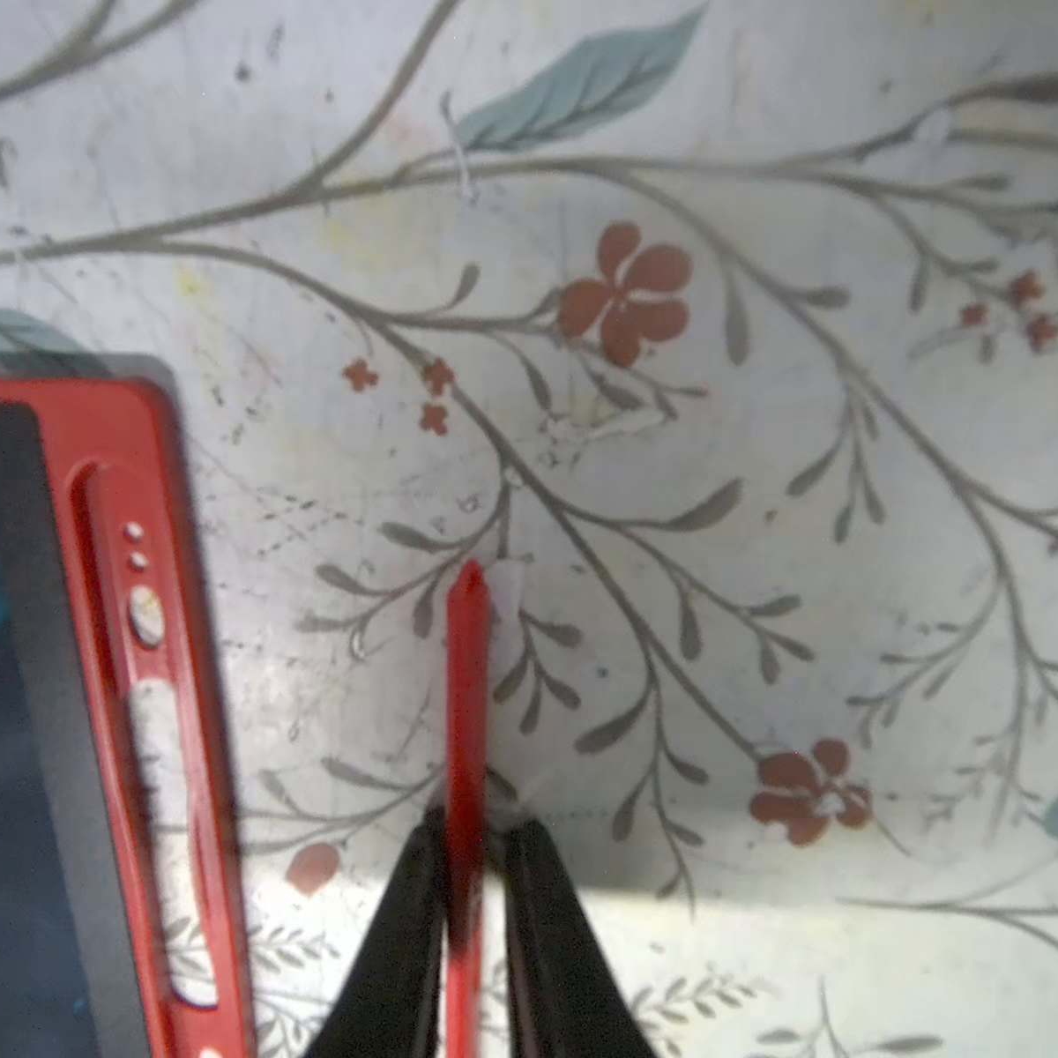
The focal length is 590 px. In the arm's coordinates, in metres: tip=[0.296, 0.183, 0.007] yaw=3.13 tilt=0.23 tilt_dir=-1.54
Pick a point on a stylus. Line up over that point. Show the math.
Stylus: at (465, 696)
Where the gripper would land: (488, 857)
Offset right in the image ≈ -0.003 m
Offset up in the image ≈ 0.028 m
Image right, in the arm's axes = (cos(yaw), sin(yaw)) = (cos(3.13), sin(3.13)) = (-1.000, 0.012)
Image up, in the arm's axes = (-sin(yaw), cos(yaw)) = (-0.012, -1.000)
Move = offset right * image right + offset up * image up = -0.003 * (-1.000, 0.012) + 0.028 * (-0.012, -1.000) = (0.003, -0.028) m
Target = tip + move = (0.296, 0.183) + (0.003, -0.028) = (0.299, 0.155) m
Distance to move = sqrt(0.003^2 + (-0.028)^2) = 0.028 m
Lined up before moving (within 0.02 m)? 0.028 >= 0.02, so no
